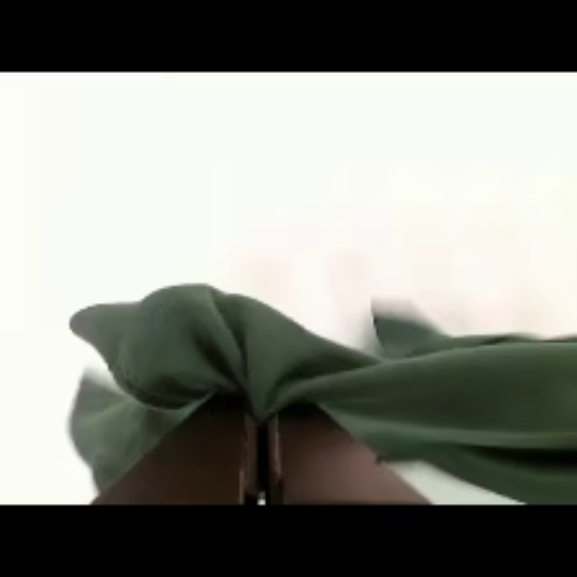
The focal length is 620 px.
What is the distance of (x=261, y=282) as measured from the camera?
0.563 m

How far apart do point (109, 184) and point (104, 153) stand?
1.28 inches

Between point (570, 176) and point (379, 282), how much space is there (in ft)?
0.759

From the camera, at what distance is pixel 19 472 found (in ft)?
1.593

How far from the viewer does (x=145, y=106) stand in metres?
0.593

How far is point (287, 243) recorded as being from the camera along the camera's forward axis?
0.575 meters

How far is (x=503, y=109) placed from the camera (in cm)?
63.1

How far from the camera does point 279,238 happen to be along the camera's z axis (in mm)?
575

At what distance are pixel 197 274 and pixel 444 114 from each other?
29.9 cm

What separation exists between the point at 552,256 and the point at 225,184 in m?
0.321

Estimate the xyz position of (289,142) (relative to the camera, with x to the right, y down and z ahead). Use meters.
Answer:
(0.020, -0.151, 0.599)

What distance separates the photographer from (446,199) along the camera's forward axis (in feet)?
1.972

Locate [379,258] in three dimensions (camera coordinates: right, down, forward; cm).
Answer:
(10.4, -3.7, 57.9)

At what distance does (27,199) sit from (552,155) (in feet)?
1.686

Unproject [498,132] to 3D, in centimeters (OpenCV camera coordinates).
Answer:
(23.3, -16.8, 62.6)

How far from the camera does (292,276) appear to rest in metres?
0.567

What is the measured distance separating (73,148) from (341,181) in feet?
0.843

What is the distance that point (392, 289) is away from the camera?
0.572m
